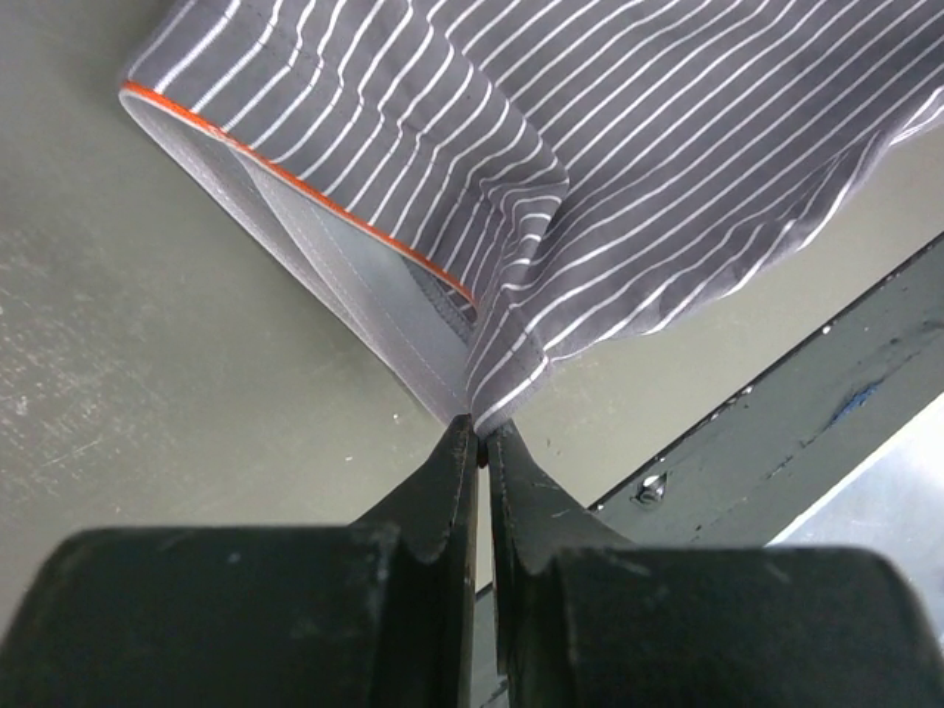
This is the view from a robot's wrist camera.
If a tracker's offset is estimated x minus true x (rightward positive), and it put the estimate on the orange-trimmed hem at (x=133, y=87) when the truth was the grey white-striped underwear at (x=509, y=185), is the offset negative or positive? negative
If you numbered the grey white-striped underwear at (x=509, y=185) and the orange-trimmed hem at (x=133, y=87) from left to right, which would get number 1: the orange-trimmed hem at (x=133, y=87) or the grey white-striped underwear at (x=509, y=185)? the orange-trimmed hem
